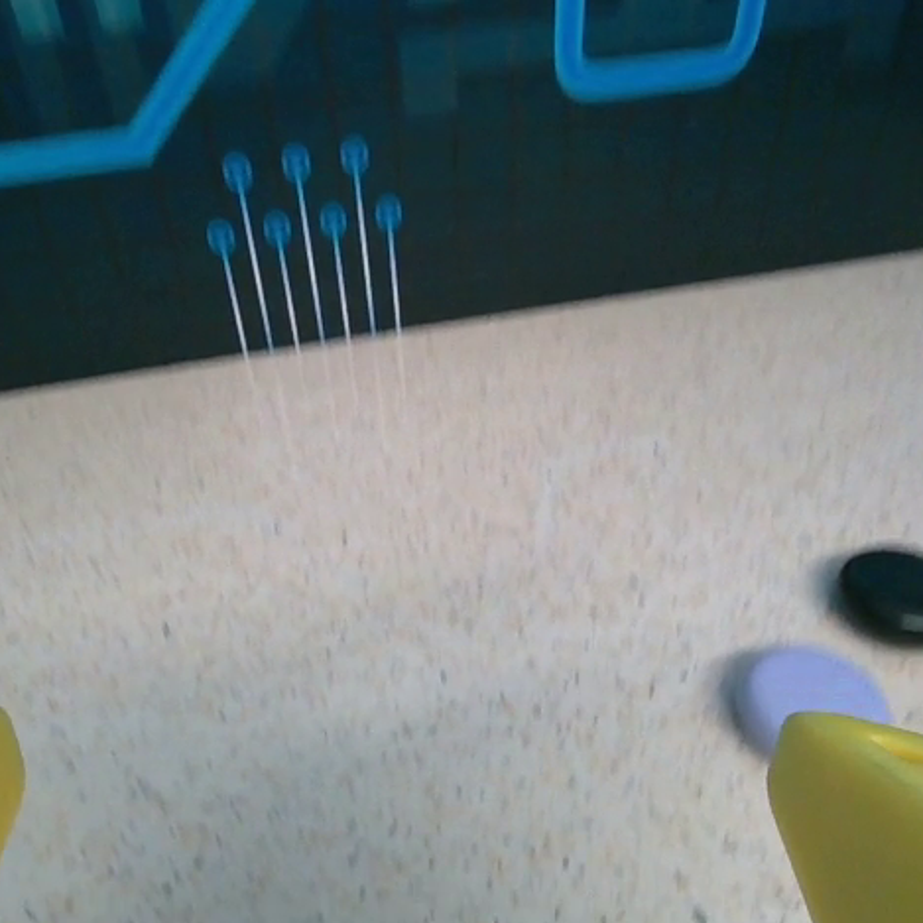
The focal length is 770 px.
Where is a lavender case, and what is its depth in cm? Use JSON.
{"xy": [809, 695], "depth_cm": 26.9}
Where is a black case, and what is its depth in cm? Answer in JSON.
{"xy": [908, 597], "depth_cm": 30.0}
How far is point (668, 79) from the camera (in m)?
0.482
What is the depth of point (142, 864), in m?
0.261
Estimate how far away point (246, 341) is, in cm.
53.9
